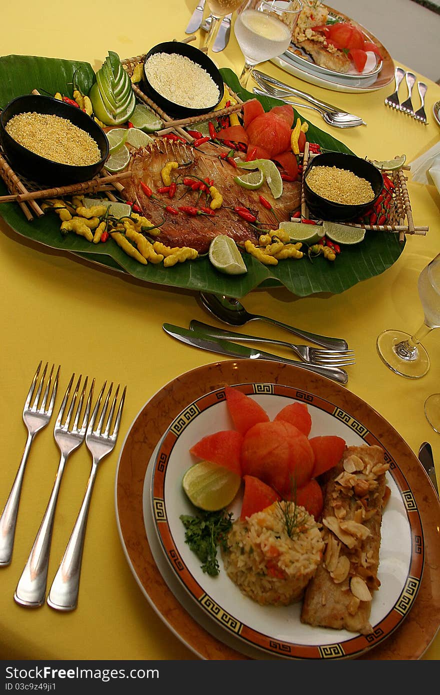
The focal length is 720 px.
Okay, how far behind the silver spoon at (242,317) does the black bowl of farofa at (181,79) sit (inches)? Return JSON. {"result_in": 7.8}
I need the actual distance from the black bowl at (195,59) to the fried fish fillet at (349,543), not the on-screen one. Answer in inches. Return JSON. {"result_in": 29.6}
Say how far the black bowl of farofa at (181,79) is from the silver knife at (247,352). Answer in inches. Return JSON. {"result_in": 18.0}
What depth would a depth sensor at the camera report for the silver knife at (247,352) (inches)? Return JSON. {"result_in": 31.2}
Of the black bowl at (195,59) and the silver fork at (43,536), which sits deeper in the scene? Return JSON. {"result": "black bowl"}
In terms of distance to the camera, which is greater: the fried fish fillet at (349,543) or the point at (147,174)? Return JSON. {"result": "point at (147,174)"}
Note to self: check how much farther the point at (409,103) is from the camera than the point at (205,293). Answer in inches. Return JSON. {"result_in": 18.0}
Please tell me the depth of the point at (439,102) as seen from the camera. Answer in inches. Return JSON. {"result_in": 52.0}
